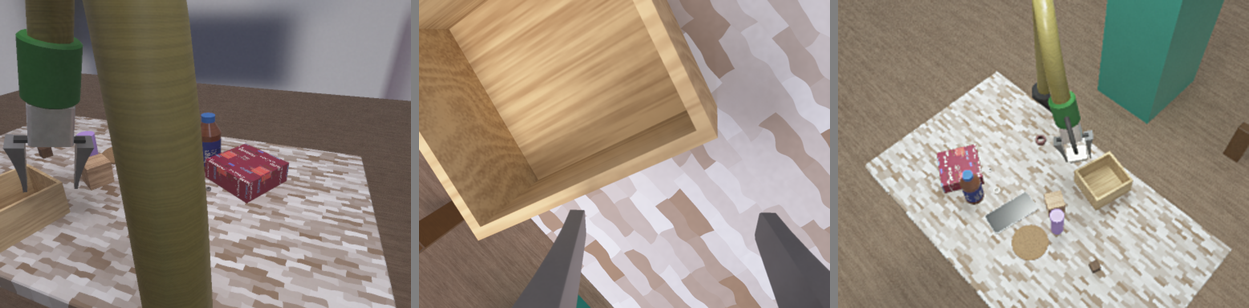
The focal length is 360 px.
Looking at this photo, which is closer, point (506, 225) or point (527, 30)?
point (506, 225)

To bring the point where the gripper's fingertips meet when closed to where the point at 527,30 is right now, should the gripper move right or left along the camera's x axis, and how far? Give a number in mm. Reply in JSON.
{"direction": "left", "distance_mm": 72}

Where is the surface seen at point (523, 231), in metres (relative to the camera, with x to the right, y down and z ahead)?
(-0.408, 0.315, 1.449)

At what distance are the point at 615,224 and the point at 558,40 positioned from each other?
0.385 feet

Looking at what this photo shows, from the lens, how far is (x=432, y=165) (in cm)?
16.8

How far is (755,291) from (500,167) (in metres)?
0.170

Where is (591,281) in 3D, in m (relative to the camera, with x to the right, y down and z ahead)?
(-0.023, 0.088, 0.248)

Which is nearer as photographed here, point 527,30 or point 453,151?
point 453,151

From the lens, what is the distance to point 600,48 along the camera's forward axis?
0.194 m

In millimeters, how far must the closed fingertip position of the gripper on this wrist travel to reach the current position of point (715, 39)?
100

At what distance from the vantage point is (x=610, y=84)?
0.652 ft

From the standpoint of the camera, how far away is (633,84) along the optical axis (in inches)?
7.70

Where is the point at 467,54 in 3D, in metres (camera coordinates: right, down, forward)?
(-0.094, -0.060, 0.214)

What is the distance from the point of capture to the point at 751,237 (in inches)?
8.26

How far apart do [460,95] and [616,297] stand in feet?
0.540

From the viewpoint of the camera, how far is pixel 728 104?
7.48 inches

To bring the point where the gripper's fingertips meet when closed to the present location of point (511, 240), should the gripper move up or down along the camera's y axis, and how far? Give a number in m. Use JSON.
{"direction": "down", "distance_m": 0.333}

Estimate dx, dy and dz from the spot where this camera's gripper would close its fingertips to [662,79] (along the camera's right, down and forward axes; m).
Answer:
(0.003, -0.066, 0.055)

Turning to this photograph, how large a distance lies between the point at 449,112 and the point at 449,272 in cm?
169.0

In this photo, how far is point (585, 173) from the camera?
0.548 feet

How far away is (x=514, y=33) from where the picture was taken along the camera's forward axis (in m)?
0.203

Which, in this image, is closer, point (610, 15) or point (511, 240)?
point (610, 15)

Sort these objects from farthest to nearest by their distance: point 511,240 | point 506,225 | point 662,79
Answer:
point 511,240
point 662,79
point 506,225

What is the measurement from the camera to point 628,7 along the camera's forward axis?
0.604 feet

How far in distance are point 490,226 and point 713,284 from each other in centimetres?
14.0

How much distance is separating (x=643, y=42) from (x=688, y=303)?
166 mm

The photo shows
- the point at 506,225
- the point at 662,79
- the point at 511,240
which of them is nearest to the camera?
the point at 506,225
